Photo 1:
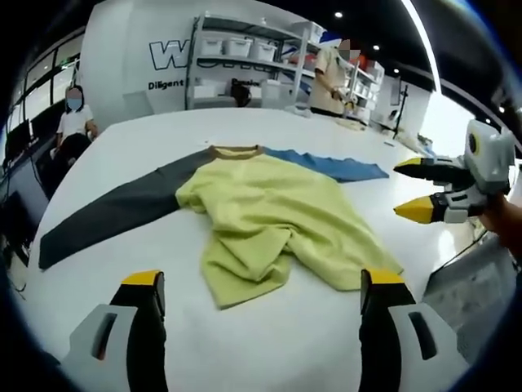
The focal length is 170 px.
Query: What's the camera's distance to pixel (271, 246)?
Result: around 0.192 m
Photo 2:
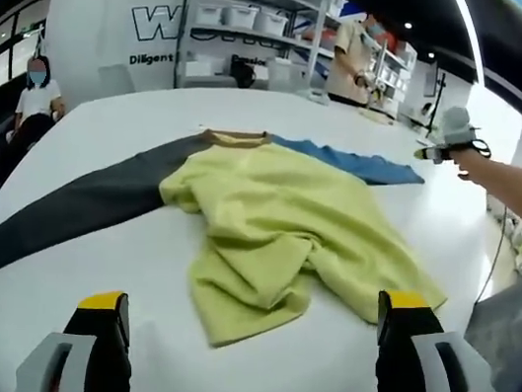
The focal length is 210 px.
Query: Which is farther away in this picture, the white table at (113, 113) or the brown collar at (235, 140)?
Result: the white table
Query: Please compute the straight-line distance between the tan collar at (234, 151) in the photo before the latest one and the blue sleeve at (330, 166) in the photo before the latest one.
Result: around 0.256 m
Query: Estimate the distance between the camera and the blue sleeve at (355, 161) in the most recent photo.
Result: around 0.429 m
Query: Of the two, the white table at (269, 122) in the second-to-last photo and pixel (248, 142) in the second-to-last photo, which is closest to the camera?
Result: pixel (248, 142) in the second-to-last photo
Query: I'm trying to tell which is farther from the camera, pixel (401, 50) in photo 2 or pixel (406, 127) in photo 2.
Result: pixel (401, 50) in photo 2
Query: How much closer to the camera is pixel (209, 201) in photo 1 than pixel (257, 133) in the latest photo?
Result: 0.204 m
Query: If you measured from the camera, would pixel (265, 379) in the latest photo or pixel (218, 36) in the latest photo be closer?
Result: pixel (265, 379) in the latest photo
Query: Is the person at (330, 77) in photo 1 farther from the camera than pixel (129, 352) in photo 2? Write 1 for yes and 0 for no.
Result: 1
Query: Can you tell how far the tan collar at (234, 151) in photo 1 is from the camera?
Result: around 0.418 m
